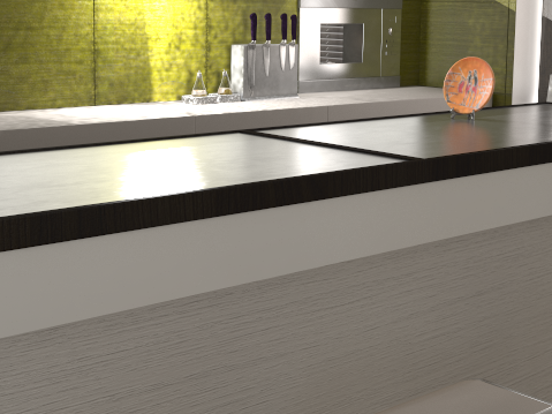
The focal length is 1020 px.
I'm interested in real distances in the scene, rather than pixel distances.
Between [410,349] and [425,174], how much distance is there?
0.60 m

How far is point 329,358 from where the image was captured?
249cm

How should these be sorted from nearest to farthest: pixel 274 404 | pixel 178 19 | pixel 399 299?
pixel 274 404 < pixel 399 299 < pixel 178 19

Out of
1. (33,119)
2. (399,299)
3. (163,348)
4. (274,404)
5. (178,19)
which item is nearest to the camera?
(163,348)

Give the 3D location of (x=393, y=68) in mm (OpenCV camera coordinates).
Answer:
(562, -661, 4841)

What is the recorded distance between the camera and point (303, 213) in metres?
2.07

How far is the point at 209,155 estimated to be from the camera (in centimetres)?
235

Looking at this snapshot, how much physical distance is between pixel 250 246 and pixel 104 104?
6.52 feet

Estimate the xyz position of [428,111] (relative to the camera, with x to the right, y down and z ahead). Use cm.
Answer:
(65, -41, 437)

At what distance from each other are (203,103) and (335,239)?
74.2 inches

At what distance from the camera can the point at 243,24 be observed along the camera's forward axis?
4211mm

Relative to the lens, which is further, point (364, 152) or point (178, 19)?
point (178, 19)

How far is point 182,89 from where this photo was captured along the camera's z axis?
4.06 meters

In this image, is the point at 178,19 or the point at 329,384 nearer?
the point at 329,384

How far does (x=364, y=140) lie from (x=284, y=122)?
1.21 meters

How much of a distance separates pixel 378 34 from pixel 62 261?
128 inches

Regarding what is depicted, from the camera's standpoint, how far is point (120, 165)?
7.17ft

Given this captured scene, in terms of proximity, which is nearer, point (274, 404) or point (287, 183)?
point (287, 183)

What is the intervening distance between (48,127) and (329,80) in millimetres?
1709

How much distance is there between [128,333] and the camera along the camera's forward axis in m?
2.09

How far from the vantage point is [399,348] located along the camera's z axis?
267cm

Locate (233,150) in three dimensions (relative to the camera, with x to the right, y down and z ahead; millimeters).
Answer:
(-101, -135, 2426)

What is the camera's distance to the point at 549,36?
180 inches
